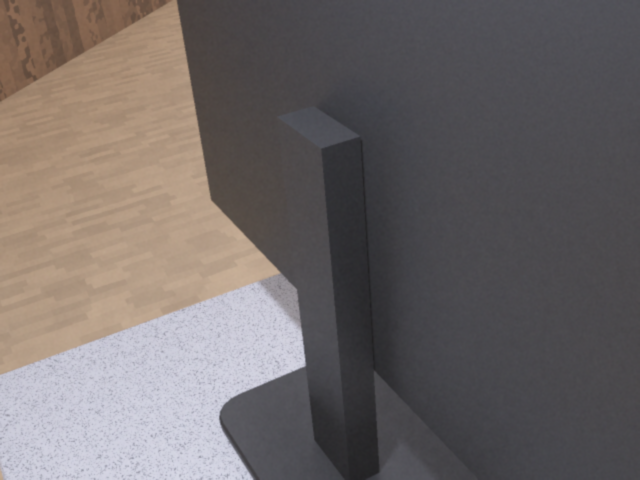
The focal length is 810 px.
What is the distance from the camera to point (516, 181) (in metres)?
0.341

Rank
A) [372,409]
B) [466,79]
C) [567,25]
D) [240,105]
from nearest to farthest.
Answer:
[567,25]
[466,79]
[372,409]
[240,105]

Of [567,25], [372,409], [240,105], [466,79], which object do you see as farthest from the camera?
[240,105]

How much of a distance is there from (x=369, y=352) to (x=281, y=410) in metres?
0.154

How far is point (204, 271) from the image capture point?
2428 mm

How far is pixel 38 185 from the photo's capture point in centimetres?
300.7

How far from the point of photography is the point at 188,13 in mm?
652

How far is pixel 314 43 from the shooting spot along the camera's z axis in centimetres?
46.8

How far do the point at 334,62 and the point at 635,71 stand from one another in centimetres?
21.5

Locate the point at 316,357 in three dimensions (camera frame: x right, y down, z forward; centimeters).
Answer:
(-0.2, 8.1, 56.0)

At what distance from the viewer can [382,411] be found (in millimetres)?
647

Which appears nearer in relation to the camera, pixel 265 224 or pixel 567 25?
pixel 567 25

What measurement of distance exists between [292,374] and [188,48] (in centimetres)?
28.9

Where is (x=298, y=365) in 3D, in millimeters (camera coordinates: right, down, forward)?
(-19, 111, 717)

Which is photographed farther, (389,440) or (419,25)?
(389,440)

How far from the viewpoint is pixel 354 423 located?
0.556 m

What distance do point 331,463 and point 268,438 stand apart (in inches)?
2.24

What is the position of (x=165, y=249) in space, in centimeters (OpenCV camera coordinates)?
(-48.7, 3.0, 255.2)

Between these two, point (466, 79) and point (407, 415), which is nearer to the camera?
point (466, 79)

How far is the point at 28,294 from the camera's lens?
2.398 m

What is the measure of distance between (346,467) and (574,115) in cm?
35.7

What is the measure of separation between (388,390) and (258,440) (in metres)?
0.115

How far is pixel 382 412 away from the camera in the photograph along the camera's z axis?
646mm
